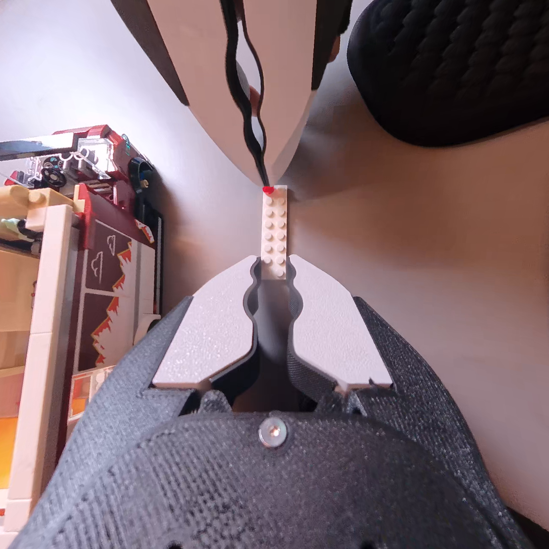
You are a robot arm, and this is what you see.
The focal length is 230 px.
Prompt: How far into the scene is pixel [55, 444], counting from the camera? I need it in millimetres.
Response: 78 millimetres

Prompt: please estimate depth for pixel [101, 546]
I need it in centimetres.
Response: 3.6 centimetres

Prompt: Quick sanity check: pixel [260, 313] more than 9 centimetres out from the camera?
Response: yes

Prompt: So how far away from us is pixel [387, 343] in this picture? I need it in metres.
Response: 0.075 metres

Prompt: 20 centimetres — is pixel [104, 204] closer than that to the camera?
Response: yes

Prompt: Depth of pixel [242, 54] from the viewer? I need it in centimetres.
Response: 18.3 centimetres

